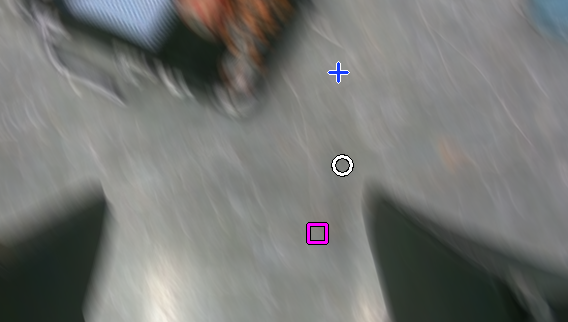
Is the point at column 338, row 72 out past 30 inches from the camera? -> no
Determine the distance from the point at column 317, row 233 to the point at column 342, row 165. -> 2.2 inches
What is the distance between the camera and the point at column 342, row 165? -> 14.1 inches
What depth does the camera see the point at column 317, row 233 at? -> 13.7 inches
